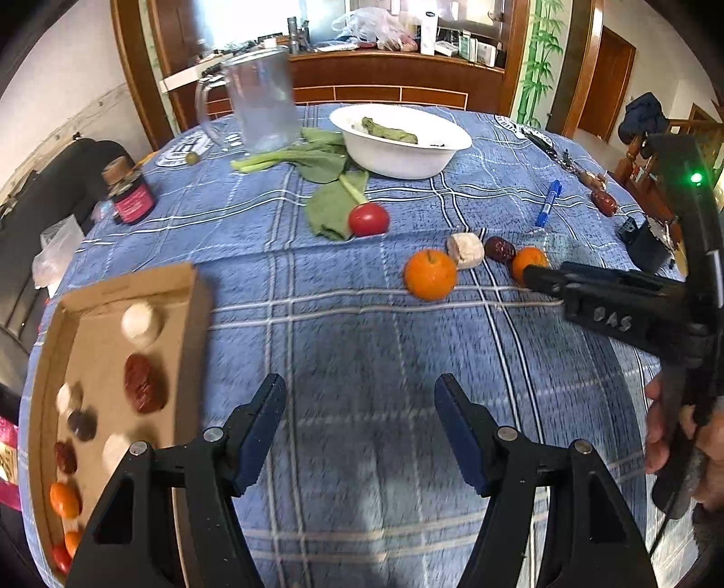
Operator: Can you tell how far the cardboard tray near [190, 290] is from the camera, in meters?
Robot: Approximately 0.155 m
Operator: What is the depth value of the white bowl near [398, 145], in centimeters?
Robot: Approximately 21.0 cm
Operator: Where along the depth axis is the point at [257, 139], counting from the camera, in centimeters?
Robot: Approximately 28.0 cm
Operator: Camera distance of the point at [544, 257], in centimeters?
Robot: Approximately 18.4 cm
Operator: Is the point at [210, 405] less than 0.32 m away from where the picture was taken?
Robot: Yep
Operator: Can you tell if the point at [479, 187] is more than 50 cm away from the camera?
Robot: Nope
